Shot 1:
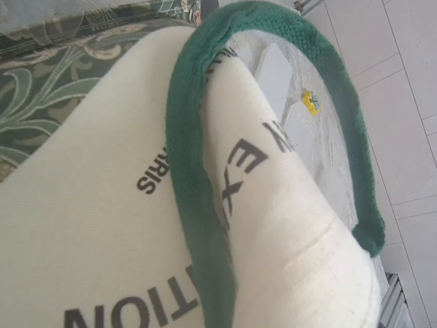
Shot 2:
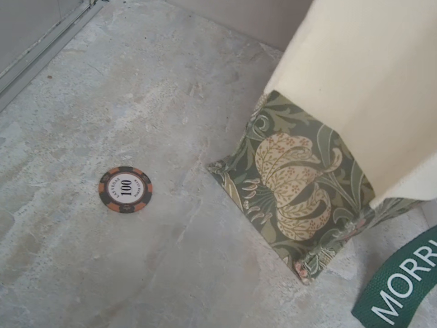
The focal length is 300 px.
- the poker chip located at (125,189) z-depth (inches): 9.1
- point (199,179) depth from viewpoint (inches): 10.1
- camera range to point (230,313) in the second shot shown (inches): 7.7
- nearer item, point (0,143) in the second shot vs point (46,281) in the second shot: point (46,281) in the second shot
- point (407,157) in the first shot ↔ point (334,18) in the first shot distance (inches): 15.8
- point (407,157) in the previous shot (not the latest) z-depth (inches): 30.3
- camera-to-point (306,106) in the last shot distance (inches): 7.9
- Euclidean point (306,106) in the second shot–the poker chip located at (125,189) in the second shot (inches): 5.6
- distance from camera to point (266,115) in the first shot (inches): 4.4
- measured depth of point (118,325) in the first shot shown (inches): 4.7
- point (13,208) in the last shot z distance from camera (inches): 8.1
